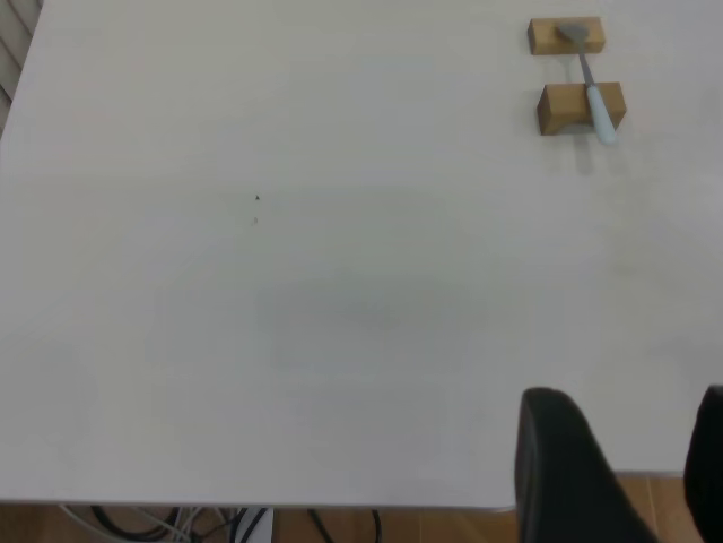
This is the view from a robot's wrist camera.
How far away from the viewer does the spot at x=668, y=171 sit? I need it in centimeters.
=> I'd estimate 55.5 cm.
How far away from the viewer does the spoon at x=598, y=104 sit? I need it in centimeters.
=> I'd estimate 54.0 cm.
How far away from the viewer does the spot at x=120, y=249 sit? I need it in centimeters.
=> I'd estimate 52.6 cm.
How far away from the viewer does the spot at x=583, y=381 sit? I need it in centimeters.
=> I'd estimate 48.0 cm.
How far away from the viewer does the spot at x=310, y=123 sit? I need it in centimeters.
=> I'd estimate 57.6 cm.
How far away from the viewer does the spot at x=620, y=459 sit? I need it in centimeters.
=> I'd estimate 45.7 cm.
